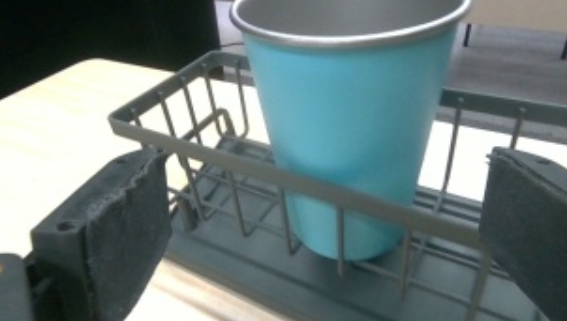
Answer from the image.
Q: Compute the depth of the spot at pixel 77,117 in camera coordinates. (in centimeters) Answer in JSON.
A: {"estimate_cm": 42.6}
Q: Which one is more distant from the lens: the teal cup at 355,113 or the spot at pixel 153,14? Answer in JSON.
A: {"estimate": "spot at pixel 153,14"}
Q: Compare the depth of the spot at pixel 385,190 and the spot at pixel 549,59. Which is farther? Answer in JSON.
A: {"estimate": "spot at pixel 549,59"}
